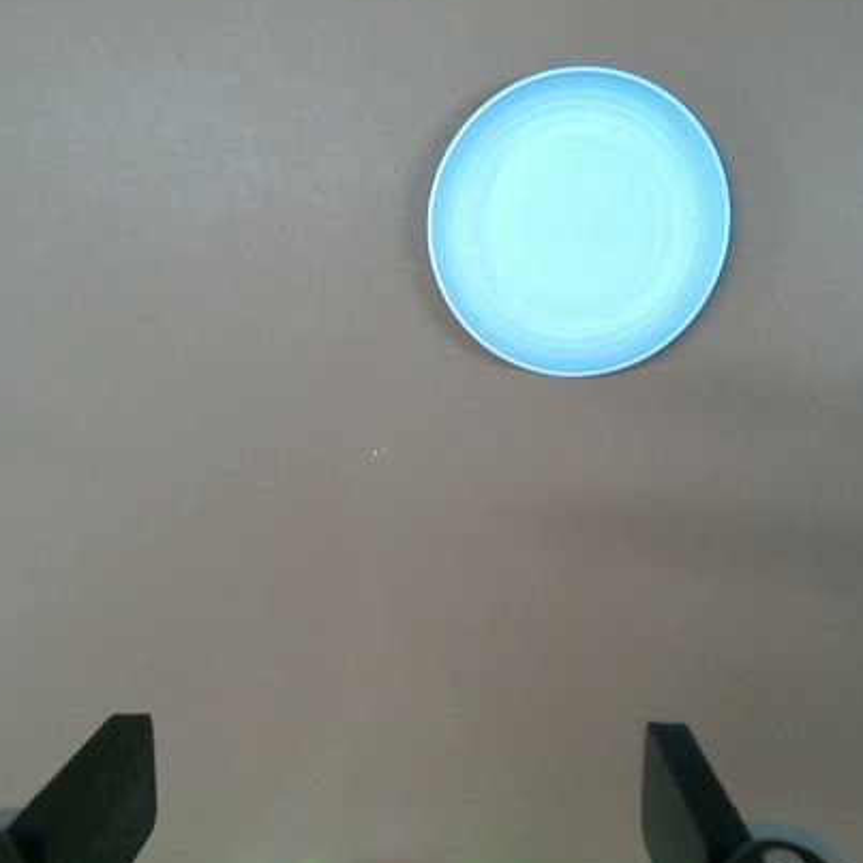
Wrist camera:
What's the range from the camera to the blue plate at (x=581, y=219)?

56.5 cm

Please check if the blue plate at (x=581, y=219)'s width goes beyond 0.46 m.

no

